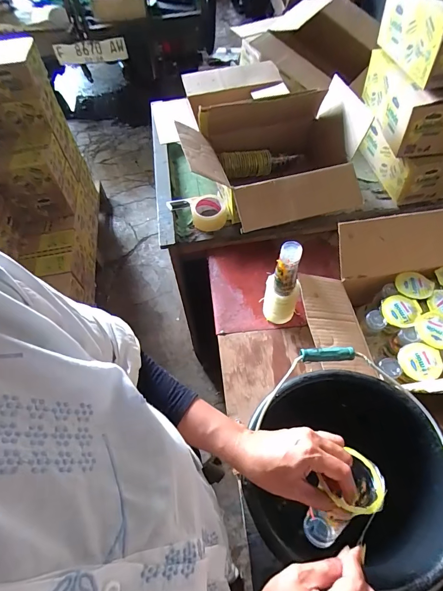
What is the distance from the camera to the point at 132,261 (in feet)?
5.798

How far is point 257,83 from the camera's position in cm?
109.4

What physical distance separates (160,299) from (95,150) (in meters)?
1.421

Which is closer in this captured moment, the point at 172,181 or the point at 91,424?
the point at 91,424

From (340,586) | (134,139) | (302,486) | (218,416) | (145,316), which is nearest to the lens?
(340,586)

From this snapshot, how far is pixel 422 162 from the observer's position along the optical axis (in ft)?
2.781

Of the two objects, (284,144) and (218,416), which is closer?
(218,416)

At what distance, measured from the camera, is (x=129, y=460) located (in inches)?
8.96

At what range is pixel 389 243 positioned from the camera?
0.709 metres

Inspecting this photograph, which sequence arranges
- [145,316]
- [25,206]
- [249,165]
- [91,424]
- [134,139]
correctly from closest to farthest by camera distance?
[91,424] → [249,165] → [25,206] → [145,316] → [134,139]

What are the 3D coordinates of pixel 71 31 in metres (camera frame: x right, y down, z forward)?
(-0.814, -1.436, 1.804)

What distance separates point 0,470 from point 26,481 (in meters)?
0.016

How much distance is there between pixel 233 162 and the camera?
95.7 cm

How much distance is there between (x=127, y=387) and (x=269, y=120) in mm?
903

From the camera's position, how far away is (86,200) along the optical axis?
1653 millimetres

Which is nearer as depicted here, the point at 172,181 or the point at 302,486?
the point at 302,486

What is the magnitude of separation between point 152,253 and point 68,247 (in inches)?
19.85

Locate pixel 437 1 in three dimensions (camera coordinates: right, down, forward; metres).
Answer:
(0.466, -0.633, 0.714)

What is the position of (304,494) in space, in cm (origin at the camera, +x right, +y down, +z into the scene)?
(8.7, 20.8, 34.6)

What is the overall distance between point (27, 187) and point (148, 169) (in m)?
0.883

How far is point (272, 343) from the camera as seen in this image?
0.777 m

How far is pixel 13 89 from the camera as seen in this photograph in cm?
124.2

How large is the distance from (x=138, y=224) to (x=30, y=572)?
6.302 ft
